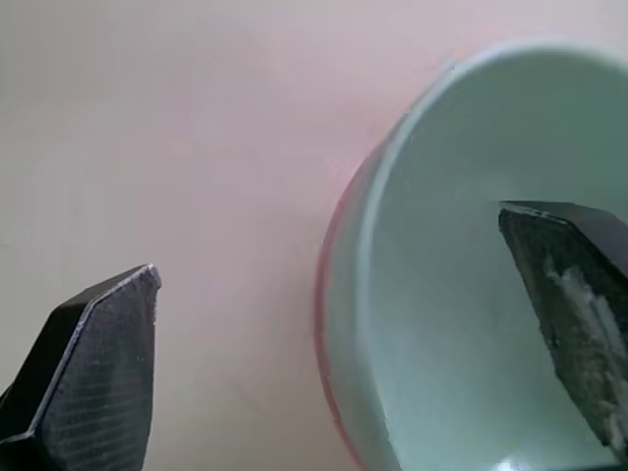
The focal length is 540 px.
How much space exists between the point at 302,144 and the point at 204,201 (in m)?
0.041

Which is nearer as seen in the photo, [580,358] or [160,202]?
[580,358]

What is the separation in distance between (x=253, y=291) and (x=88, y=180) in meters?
0.067

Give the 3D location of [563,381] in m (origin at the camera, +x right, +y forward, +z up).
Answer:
(0.040, 0.089, -0.023)

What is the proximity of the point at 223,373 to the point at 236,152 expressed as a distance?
0.075 metres

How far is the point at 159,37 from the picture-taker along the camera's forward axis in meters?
0.189

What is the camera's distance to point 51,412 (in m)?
0.062

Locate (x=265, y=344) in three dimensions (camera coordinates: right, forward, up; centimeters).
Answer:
(-1.6, 17.4, -3.5)

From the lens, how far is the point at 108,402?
75 mm

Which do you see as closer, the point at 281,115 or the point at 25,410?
the point at 25,410

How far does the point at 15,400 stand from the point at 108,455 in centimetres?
1.6

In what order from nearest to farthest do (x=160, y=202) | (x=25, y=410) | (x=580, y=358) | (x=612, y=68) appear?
(x=25, y=410) < (x=580, y=358) < (x=612, y=68) < (x=160, y=202)

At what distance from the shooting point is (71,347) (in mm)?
69

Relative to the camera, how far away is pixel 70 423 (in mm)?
65

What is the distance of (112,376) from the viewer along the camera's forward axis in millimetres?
77

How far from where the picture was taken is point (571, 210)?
0.291 ft

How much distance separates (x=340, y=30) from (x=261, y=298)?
109mm

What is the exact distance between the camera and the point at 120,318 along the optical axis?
8.4cm

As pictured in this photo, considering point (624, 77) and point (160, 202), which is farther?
point (160, 202)

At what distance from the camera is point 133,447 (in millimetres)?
80

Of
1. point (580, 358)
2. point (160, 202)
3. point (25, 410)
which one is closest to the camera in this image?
point (25, 410)

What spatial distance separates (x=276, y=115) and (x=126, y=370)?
130 millimetres

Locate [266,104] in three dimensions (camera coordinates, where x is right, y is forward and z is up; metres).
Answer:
(-0.017, 0.194, 0.048)
